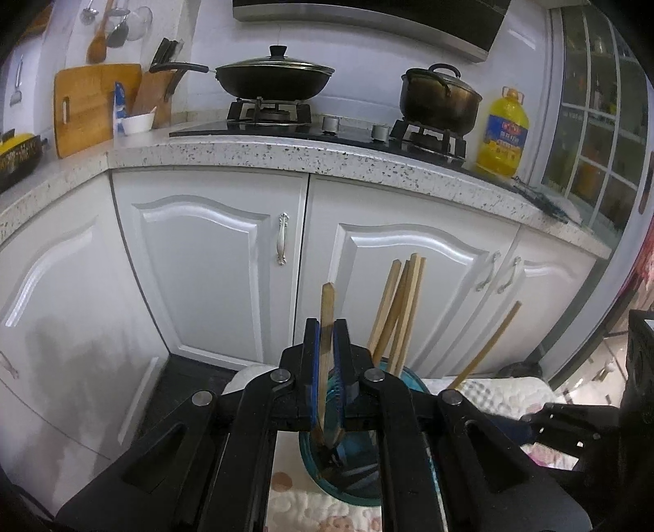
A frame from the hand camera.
Input: does the speckled counter at pixel (x=286, y=154) sit further than 0.1 m away from the lens
Write 1 for yes and 0 for no.
Output: 1
Input: checking depth order, point (x=286, y=421) or the yellow oil bottle at pixel (x=505, y=131) nearer the camera? Answer in a sentence.
Output: Point (x=286, y=421) is closest.
Input: I'm checking: point (x=294, y=152) further than 0.14 m from the camera? Write 1 for yes and 0 for no.
Output: 1
Input: Report the depth value at point (x=368, y=234). No need to be exact. Tell me briefly.
Output: Somewhere near 0.45 m.
